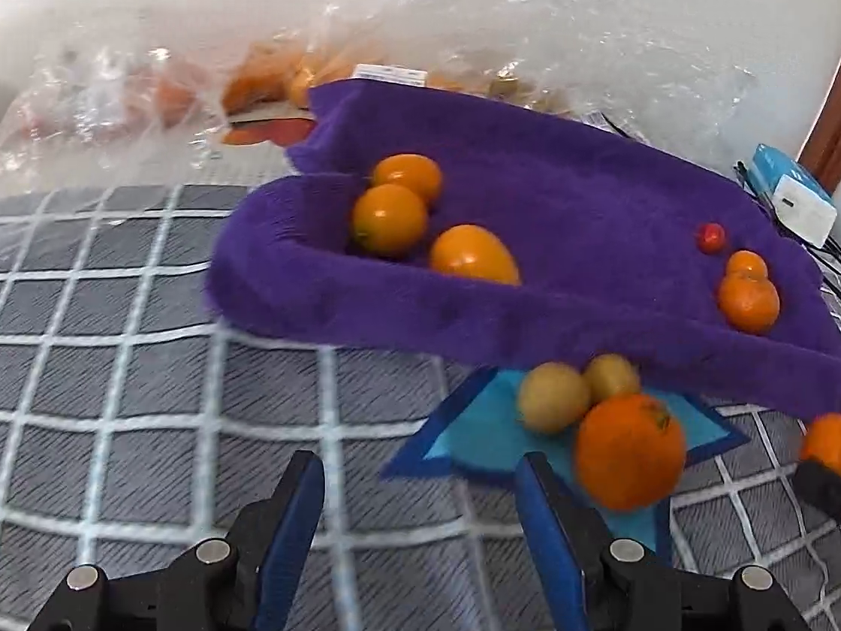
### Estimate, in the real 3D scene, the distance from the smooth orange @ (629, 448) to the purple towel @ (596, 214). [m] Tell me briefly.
The distance is about 0.190 m.

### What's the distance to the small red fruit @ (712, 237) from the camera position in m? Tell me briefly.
Roughly 0.267 m from the viewpoint.

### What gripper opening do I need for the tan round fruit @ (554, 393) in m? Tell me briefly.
0.027 m or so.

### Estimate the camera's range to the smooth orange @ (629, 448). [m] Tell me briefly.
It's about 0.134 m away.

